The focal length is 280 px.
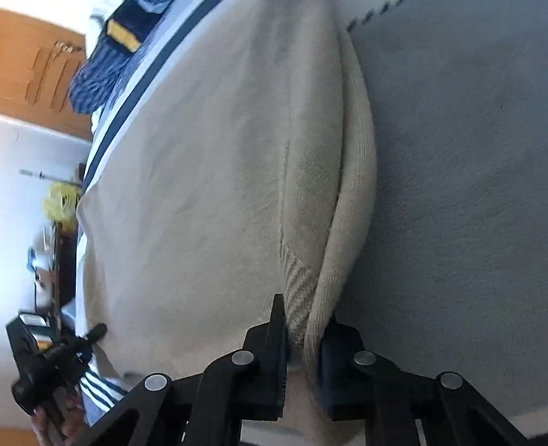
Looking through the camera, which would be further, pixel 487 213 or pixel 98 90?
pixel 98 90

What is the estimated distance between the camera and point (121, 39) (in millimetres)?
666

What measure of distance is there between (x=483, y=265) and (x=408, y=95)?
0.09m

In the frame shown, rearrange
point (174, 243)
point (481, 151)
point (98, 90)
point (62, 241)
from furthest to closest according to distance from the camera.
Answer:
point (62, 241), point (98, 90), point (174, 243), point (481, 151)

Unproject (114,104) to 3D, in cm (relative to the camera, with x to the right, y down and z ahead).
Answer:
(-47.1, -34.2, 67.9)

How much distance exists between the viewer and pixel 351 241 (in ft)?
0.33

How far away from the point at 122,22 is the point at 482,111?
97.0 cm

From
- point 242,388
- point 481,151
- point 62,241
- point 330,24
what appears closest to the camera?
point 242,388

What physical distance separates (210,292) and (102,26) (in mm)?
1029

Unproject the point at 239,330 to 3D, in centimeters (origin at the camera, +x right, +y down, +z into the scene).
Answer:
(-2.1, 6.2, 15.6)

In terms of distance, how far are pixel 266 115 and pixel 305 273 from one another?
0.11m

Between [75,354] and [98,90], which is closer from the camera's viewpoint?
[75,354]

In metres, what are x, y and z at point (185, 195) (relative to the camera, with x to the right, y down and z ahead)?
(-0.071, -0.022, 0.218)

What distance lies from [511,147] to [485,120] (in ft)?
0.06

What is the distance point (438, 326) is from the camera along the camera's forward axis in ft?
0.31

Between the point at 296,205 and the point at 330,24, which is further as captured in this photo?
the point at 330,24

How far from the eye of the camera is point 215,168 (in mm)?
196

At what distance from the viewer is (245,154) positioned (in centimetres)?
17.6

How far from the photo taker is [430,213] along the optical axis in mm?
106

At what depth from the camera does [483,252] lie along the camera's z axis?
8.9 cm

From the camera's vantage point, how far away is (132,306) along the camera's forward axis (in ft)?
0.85

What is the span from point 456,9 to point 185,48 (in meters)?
0.36

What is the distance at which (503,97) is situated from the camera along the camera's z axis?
0.09m
